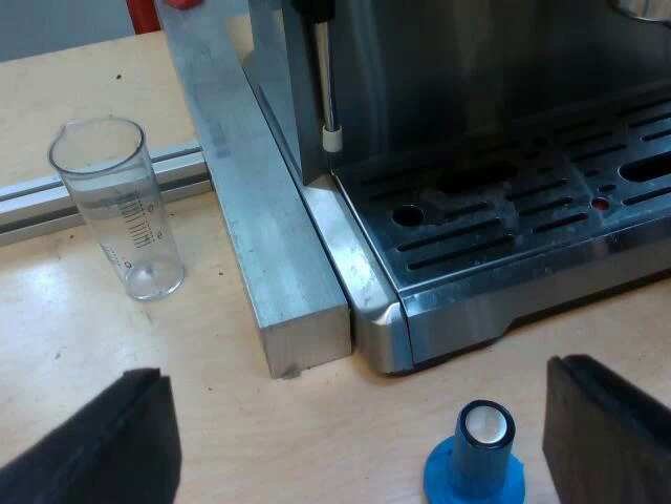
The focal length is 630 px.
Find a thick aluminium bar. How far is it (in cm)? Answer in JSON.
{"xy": [262, 252], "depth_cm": 38.0}
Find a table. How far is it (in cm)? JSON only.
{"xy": [73, 347], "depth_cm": 40.5}
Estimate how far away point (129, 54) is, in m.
0.646
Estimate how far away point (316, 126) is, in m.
0.390
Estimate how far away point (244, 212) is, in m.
0.404
